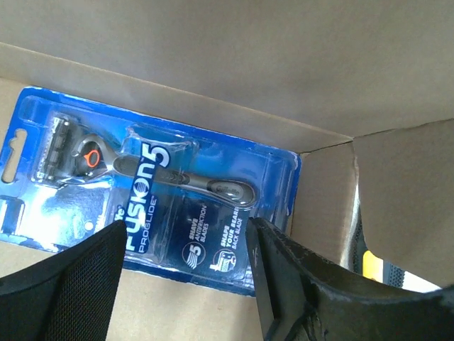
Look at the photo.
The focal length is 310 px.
distance from camera to the blue razor blister pack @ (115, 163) - 19 centimetres
